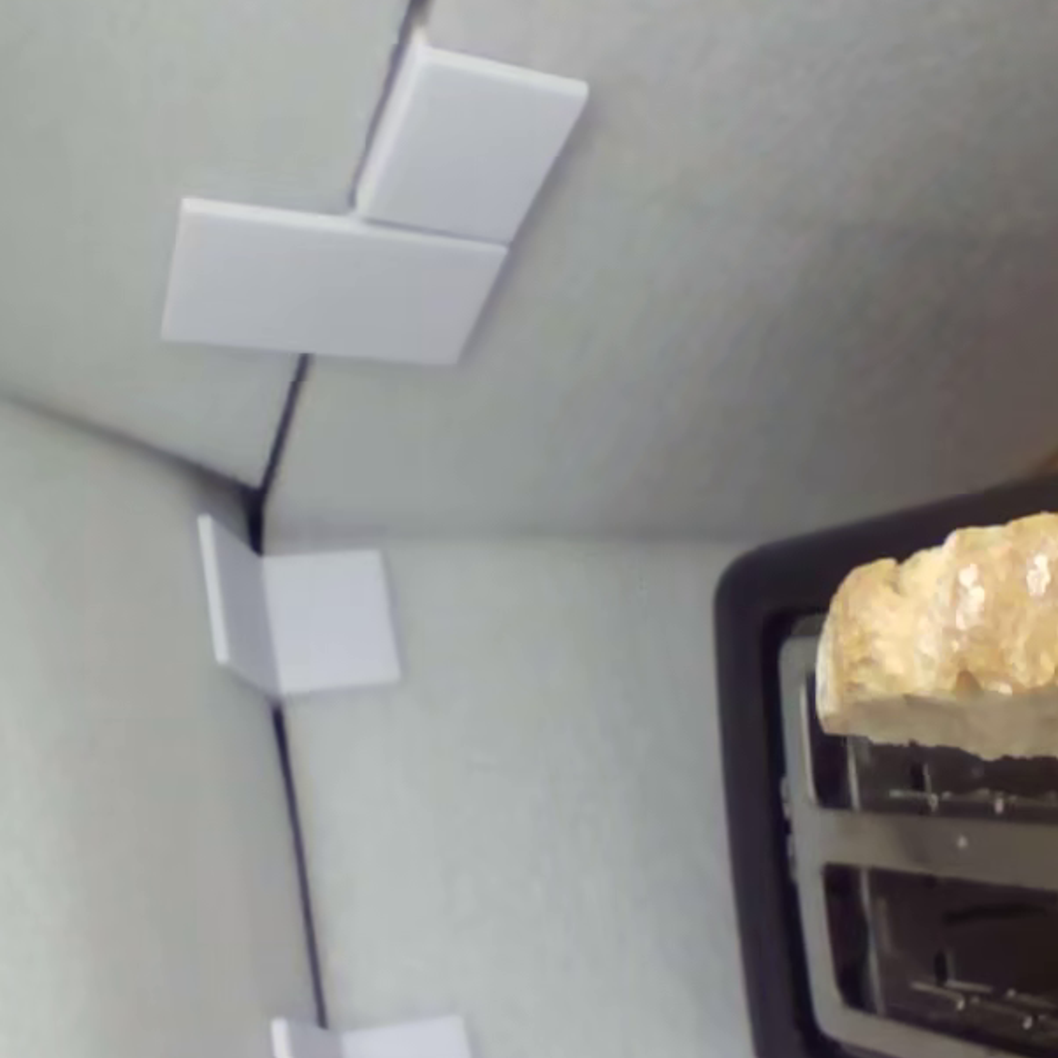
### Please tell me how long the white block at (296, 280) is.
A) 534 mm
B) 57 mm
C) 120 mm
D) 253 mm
C)

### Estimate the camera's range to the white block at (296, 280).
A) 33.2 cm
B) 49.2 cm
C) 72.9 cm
B)

